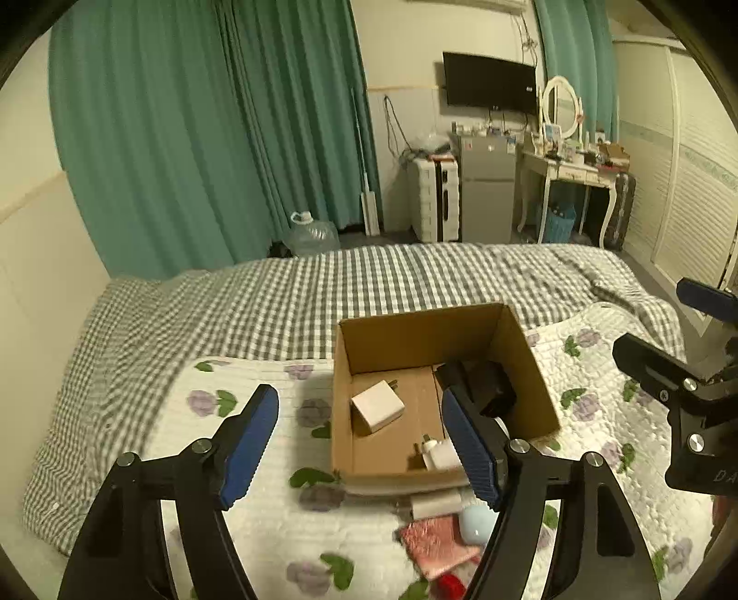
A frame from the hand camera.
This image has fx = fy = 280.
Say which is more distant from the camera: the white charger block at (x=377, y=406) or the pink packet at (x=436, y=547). white charger block
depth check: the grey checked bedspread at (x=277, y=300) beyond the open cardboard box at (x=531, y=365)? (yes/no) yes
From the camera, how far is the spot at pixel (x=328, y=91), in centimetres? 158.9
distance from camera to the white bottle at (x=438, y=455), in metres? 0.275
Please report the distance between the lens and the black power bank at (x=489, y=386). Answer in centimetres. 31.1
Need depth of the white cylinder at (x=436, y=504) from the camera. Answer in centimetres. 24.0
